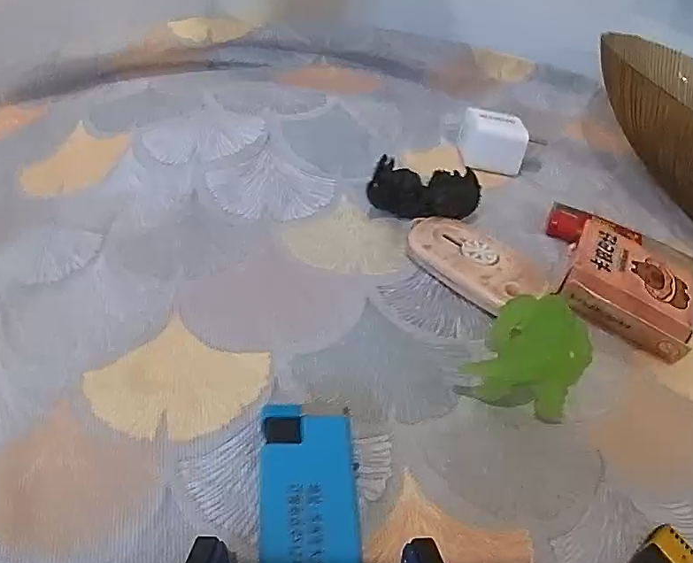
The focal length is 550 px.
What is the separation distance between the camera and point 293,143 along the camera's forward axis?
9.56 inches

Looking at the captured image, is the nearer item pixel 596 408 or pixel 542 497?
pixel 542 497

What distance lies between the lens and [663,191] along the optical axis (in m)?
0.296

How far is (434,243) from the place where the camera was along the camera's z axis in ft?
0.656

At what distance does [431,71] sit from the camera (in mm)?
324

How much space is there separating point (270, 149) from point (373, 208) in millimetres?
54

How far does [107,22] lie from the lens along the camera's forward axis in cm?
34.3

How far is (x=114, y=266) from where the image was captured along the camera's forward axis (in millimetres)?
186

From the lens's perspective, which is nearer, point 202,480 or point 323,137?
point 202,480

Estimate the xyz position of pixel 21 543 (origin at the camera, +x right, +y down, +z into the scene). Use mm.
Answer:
(-82, 61, 106)

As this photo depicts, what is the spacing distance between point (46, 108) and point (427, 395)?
26.0cm

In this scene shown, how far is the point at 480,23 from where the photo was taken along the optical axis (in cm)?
39.4

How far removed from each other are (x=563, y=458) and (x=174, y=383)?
11.7 centimetres

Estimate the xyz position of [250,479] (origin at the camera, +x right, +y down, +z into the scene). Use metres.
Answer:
(-0.024, 0.050, 0.130)

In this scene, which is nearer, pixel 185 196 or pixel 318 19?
pixel 185 196

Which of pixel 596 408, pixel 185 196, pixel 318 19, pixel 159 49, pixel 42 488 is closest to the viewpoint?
pixel 42 488

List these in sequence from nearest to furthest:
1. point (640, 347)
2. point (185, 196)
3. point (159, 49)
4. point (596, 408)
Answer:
point (596, 408), point (640, 347), point (185, 196), point (159, 49)

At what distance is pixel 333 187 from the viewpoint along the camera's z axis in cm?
23.5

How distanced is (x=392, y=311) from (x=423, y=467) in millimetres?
60

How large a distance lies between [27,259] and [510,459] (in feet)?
0.606

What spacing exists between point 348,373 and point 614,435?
8.8 centimetres

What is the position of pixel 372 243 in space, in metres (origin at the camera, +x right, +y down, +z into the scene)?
(0.010, -0.015, 0.210)

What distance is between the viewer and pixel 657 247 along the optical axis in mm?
220
